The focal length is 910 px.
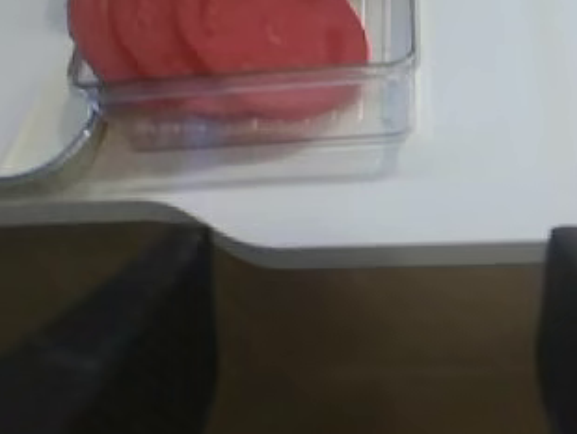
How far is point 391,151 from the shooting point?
36.5 cm

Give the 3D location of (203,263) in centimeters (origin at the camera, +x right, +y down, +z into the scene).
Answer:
(-1.0, 0.6, 11.7)

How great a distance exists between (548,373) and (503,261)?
233 mm

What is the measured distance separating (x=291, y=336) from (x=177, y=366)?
3.588 ft

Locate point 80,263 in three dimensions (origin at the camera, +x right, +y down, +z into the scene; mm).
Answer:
(-287, 62, 1328)

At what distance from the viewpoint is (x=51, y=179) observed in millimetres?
369

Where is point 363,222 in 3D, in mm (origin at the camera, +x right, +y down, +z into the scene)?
(29, 2, 350)

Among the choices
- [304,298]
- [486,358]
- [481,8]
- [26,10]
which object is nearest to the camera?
[481,8]

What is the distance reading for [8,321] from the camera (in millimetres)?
1304

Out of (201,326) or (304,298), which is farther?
(304,298)

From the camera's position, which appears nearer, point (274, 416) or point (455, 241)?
point (455, 241)

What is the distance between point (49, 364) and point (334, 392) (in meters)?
1.081

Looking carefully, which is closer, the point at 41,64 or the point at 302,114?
the point at 302,114

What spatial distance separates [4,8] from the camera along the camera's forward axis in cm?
44.7

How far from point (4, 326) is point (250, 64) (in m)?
1.026

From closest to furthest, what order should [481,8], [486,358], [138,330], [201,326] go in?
[138,330], [201,326], [481,8], [486,358]

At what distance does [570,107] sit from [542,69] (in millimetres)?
23

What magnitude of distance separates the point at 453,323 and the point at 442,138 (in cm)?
82.2

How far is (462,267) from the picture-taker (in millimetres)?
349

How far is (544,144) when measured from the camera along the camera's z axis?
35.2 centimetres

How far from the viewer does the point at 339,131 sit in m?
0.373

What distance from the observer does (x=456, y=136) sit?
363 mm

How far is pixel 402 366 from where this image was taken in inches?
44.94
